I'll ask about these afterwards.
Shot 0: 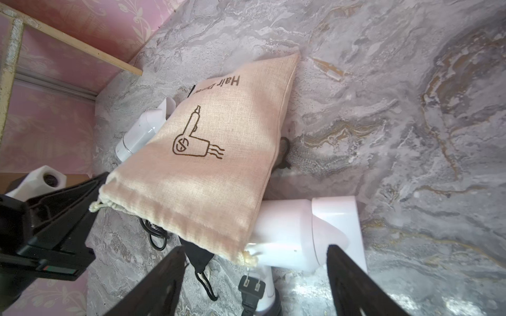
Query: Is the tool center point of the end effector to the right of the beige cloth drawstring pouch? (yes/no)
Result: yes
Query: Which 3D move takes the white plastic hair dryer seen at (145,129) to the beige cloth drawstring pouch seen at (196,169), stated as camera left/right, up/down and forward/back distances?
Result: 14 cm to the right, 6 cm down, 14 cm back
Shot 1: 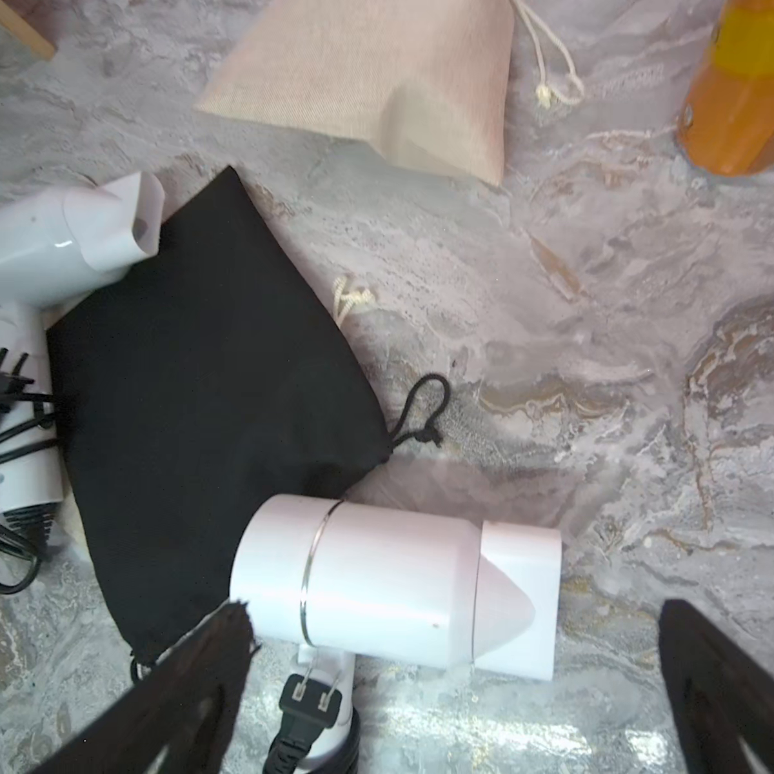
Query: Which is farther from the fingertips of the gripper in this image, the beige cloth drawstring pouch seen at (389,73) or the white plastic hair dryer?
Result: the white plastic hair dryer
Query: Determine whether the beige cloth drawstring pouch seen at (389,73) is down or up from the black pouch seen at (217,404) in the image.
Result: up
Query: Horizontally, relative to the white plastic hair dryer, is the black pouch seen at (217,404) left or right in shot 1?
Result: right
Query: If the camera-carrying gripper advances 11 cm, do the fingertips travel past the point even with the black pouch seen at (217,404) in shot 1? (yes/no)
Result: no
